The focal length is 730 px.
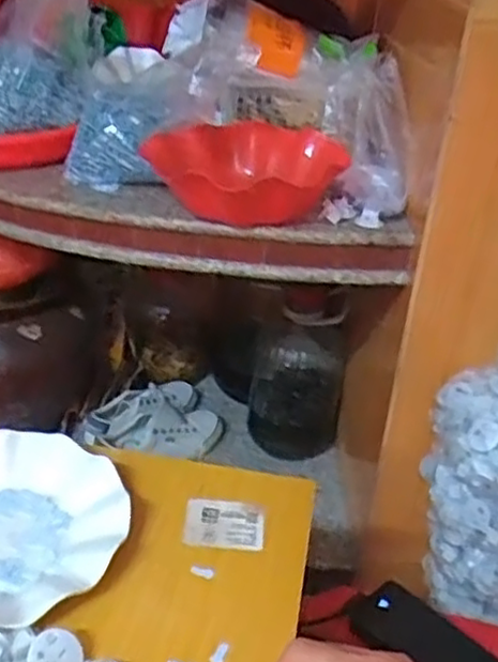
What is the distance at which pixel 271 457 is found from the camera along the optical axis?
130.8cm

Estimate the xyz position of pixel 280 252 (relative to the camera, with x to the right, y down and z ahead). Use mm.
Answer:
(35, -88, 829)

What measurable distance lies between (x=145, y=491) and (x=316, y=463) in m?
0.753

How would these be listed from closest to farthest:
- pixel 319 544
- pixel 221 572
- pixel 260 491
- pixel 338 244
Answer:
pixel 221 572, pixel 260 491, pixel 338 244, pixel 319 544

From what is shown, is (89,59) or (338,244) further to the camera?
(89,59)

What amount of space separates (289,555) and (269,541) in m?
0.018

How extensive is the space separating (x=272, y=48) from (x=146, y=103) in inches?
7.02

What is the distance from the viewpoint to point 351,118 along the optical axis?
88.3 centimetres

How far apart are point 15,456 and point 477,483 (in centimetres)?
44.5

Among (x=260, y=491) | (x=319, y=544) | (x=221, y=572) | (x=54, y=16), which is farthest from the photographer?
(x=319, y=544)

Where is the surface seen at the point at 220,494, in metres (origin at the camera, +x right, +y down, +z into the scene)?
(-0.023, 0.130, 0.570)

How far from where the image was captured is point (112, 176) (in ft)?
2.928

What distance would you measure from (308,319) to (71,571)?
75.5 cm

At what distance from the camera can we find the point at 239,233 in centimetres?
82.4

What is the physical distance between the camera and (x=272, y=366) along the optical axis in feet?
4.045

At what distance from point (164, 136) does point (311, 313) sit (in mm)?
401

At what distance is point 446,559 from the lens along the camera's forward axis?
32.38 inches

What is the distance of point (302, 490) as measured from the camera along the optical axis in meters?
0.574

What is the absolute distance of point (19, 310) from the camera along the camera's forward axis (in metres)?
1.186

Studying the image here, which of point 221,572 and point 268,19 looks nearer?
point 221,572

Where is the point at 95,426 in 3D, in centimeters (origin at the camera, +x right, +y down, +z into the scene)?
(-26.0, 16.2, 122.3)

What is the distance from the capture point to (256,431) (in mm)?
1297
